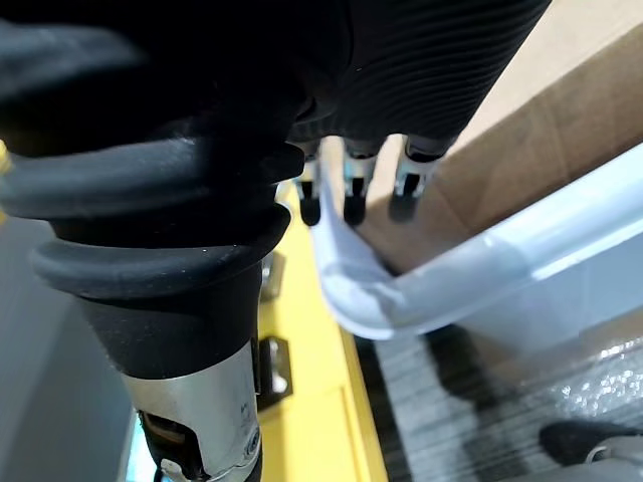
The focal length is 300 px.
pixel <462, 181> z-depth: 17 centimetres
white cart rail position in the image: <453, 272>
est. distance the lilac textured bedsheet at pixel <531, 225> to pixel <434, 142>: lilac textured bedsheet not visible
